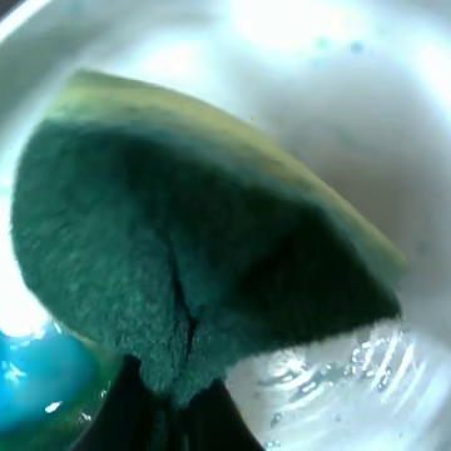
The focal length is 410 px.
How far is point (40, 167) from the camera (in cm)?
8.8
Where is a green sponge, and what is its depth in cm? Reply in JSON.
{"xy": [199, 257], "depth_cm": 8.8}
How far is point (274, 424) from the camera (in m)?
0.114
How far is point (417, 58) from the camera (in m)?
0.102
